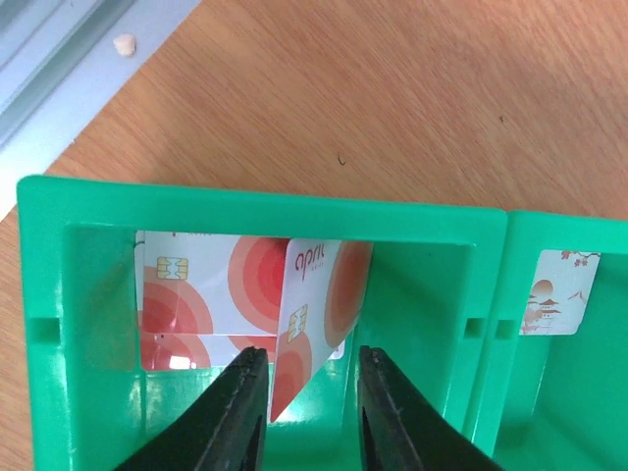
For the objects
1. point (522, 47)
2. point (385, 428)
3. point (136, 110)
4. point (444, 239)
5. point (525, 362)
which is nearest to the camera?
point (385, 428)

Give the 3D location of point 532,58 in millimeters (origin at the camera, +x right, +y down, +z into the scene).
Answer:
(105, -82, 180)

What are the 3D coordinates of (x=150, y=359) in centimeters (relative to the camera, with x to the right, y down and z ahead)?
(-6.5, 5.1, 15.4)

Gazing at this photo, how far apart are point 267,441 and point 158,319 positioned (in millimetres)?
94

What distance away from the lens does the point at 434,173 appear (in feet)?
0.60

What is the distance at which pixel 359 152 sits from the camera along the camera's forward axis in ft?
0.57

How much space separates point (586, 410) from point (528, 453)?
5.1cm

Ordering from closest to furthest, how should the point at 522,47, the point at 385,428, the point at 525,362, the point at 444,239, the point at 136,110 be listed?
the point at 385,428
the point at 444,239
the point at 136,110
the point at 522,47
the point at 525,362

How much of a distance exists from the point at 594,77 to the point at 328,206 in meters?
0.18

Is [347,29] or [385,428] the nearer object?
[385,428]

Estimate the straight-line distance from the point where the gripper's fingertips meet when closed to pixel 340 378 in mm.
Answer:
109

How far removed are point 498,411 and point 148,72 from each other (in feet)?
0.57

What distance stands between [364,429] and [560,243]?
0.08 m

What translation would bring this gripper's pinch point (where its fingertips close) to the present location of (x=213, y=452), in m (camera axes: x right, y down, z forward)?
(-0.015, -0.002, -0.041)

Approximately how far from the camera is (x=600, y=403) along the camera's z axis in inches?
7.54

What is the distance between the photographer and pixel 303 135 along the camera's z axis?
166 millimetres

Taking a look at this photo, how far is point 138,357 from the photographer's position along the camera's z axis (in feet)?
0.50

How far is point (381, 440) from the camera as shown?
0.07m

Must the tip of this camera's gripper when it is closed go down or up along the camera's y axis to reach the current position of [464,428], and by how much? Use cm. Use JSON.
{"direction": "down", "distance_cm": 2.7}

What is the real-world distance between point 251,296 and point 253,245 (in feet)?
0.07

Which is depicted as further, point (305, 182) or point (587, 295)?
point (587, 295)

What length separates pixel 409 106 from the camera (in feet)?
0.57

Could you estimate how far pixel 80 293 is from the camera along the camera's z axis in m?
0.09

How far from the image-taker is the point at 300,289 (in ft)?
0.34

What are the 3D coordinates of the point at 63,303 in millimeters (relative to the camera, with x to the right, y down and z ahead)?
(-56, 16, 86)

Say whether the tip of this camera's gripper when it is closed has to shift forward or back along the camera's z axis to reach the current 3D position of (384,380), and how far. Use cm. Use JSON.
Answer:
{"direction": "back", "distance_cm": 2.1}

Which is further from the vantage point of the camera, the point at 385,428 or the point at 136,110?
the point at 136,110
